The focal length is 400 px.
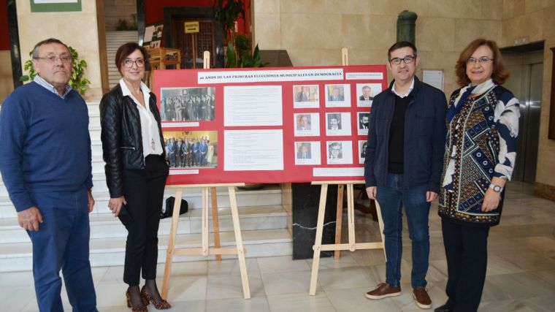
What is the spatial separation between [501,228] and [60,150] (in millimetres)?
4402

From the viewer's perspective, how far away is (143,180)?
2.42 m

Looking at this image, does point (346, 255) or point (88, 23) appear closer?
point (346, 255)

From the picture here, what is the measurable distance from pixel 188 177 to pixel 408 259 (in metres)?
2.09

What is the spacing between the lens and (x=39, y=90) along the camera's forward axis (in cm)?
196

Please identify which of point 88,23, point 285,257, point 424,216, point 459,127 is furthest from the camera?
point 88,23

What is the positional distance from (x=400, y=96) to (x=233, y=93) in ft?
3.76

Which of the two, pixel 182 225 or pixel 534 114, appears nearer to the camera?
pixel 182 225

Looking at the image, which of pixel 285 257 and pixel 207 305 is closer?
pixel 207 305

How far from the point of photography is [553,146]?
5.59 meters

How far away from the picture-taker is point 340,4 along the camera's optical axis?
5.92 meters

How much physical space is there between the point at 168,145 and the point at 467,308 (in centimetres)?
212

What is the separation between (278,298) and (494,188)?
164 cm

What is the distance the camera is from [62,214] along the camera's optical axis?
2045mm

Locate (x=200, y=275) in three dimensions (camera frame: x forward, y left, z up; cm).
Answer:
(329, 64, -99)

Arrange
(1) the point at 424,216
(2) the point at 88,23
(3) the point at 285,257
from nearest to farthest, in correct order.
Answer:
(1) the point at 424,216
(3) the point at 285,257
(2) the point at 88,23

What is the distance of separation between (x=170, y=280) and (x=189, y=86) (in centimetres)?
157

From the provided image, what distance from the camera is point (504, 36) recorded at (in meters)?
6.40

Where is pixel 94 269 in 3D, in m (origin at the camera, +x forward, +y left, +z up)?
(3.45, 1.59, -0.98)

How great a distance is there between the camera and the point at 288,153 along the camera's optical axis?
112 inches

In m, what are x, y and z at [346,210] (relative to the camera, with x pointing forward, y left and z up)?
(4.92, -0.85, -0.68)

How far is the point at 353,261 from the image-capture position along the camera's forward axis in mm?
3523

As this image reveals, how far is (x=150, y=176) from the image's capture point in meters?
2.49
